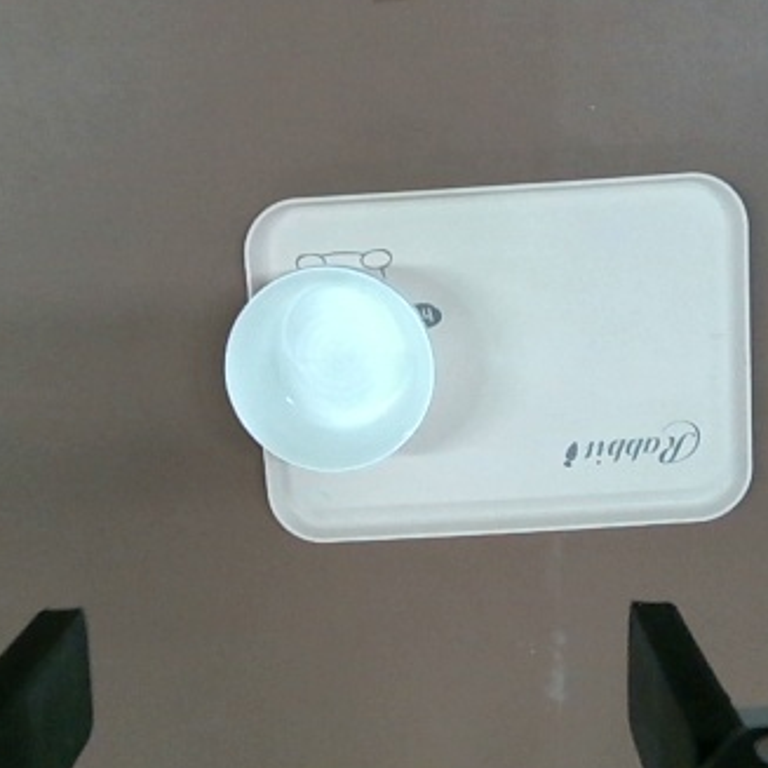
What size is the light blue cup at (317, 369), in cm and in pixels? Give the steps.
Physical size ≈ 11.8 cm
Edges: (226, 369), (433, 369)
Apparent size = 433 - 226 = 207 px
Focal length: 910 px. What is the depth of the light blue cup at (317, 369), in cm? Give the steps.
Depth = focal length × physical size / apparent size = 910 × 11.8 / 207 = 51.9 cm
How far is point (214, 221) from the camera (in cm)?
56.4
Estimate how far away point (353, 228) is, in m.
0.561
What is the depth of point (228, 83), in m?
0.552
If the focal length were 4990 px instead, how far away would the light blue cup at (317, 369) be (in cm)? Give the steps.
Depth = focal length × physical size / apparent size = 4990 × 11.8 / 207 = 284.5 cm
